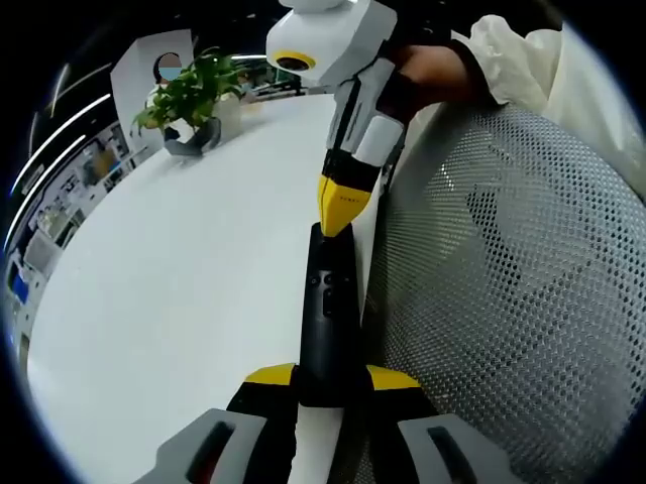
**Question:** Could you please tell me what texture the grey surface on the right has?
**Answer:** It has a mesh-like pattern of many small holes.

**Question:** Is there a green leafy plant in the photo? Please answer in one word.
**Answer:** Yes

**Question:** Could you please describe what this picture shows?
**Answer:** A gripper with yellow-tipped jaws holds a slim black object with buttons over a white table, while a second yellow-tipped gripper, held by a person, touches its other end beside a grey mesh surface.

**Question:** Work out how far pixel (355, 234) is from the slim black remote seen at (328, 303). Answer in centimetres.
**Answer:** 9.1

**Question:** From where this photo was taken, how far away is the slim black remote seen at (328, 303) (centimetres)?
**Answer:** 12.7

